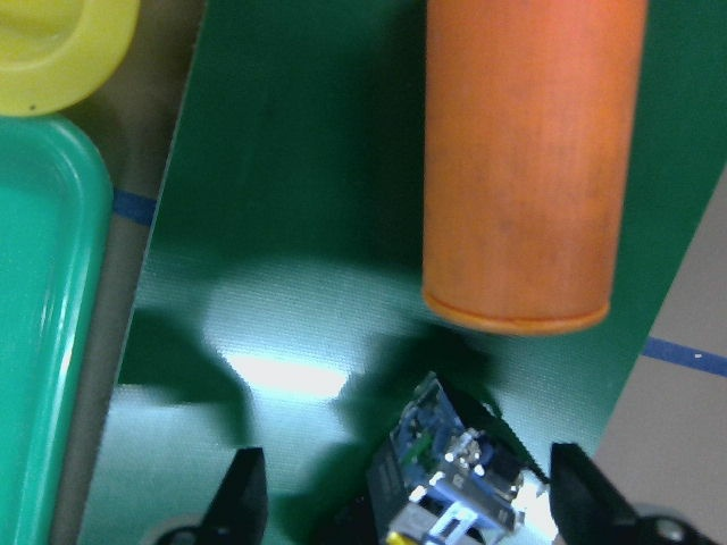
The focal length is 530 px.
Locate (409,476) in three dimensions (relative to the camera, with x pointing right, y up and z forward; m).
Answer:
(0.011, -0.052, 0.135)

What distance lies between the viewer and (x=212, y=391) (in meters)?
0.147

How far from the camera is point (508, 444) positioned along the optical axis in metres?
0.136

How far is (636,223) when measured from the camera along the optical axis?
155mm

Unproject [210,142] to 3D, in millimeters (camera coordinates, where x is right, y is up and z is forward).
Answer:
(-38, 32, 129)

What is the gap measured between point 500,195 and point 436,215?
0.053 ft

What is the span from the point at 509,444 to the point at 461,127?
8.1 cm

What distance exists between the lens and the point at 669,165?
15.2cm

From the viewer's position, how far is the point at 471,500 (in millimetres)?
130

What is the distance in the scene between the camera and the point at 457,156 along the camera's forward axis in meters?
0.113

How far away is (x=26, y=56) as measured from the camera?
153mm

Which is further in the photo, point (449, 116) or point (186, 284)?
point (186, 284)

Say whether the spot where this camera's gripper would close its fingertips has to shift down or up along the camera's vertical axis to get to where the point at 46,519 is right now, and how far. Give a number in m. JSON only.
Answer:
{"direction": "down", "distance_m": 0.035}

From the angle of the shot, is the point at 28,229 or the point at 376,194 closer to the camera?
the point at 376,194

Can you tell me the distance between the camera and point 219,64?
0.411 ft

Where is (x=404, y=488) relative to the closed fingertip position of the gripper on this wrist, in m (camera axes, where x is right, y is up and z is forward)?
(-0.002, 0.003, -0.026)

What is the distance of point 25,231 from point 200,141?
0.101 meters

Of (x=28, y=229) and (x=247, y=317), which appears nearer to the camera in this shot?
(x=247, y=317)

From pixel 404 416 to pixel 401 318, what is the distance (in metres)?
0.030

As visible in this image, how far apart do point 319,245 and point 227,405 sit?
0.053 meters

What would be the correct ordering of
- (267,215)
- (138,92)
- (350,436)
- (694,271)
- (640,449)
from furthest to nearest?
(640,449)
(694,271)
(138,92)
(350,436)
(267,215)

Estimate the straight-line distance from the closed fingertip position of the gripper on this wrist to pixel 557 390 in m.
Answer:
0.053

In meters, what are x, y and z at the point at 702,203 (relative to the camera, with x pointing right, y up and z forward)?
(0.100, 0.020, 0.156)

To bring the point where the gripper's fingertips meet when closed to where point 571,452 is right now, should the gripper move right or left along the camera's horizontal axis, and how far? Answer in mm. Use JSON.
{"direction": "right", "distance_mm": 39}

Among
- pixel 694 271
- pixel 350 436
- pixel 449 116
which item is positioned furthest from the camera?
pixel 694 271

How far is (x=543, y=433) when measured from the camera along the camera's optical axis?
168 mm
